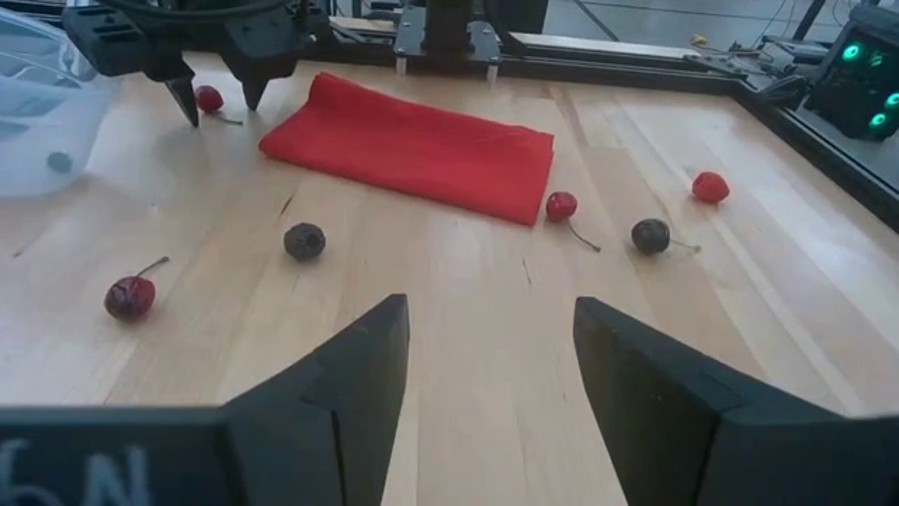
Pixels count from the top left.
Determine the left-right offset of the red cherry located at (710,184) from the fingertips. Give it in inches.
Just about 8.0 in to the right.
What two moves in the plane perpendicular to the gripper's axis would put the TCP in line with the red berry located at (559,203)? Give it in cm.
Move the gripper 6.9 cm to the right and 2.6 cm down.
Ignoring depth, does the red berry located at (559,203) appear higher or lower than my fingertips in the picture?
The red berry located at (559,203) is higher in the picture.
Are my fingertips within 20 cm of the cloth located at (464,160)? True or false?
False
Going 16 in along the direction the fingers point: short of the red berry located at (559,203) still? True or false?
False
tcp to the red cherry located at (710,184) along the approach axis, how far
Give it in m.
Around 0.277 m forward.
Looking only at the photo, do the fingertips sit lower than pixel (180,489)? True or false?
False.
